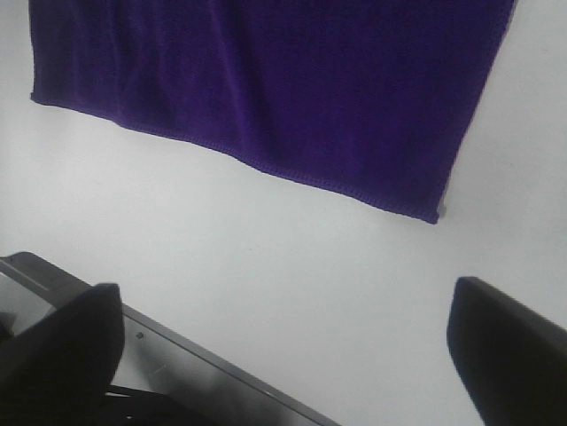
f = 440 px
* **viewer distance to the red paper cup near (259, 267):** not visible
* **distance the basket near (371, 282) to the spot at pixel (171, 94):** can't see any basket
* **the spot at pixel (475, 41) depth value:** 20 cm
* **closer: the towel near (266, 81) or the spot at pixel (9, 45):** the towel near (266, 81)
